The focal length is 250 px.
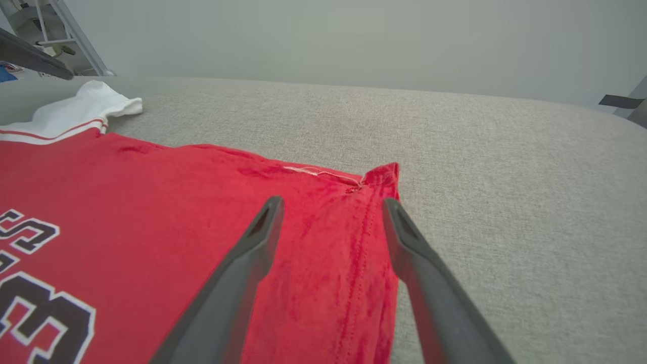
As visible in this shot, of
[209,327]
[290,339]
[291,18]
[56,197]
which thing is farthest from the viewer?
[291,18]

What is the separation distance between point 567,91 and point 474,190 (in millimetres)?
421

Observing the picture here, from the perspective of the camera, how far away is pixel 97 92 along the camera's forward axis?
274 mm

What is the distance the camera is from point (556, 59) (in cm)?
38.1

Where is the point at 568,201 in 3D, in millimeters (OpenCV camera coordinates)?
(180, 16, 174)

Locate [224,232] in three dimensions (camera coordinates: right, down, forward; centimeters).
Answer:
(-6.3, 3.3, 16.0)

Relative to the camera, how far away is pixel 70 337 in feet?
0.407

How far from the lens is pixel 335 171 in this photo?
0.635 feet

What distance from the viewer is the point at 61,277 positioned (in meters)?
0.145

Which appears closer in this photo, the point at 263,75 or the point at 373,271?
the point at 373,271

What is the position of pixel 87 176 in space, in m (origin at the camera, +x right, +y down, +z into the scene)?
(-0.198, -0.004, 0.202)

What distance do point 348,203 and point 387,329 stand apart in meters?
0.076

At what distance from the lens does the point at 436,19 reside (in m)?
0.388

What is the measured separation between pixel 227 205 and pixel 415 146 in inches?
6.39

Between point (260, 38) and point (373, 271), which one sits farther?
point (260, 38)

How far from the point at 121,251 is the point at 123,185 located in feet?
0.205

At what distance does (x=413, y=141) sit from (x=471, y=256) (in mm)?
110

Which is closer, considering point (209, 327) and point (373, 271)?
point (209, 327)

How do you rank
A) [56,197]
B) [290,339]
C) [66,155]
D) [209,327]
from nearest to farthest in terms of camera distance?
[209,327]
[290,339]
[56,197]
[66,155]

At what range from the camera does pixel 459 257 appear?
14.8 centimetres

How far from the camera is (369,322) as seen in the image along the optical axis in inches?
4.88

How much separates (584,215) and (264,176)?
23.2cm

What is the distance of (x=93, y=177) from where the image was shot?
0.657 ft
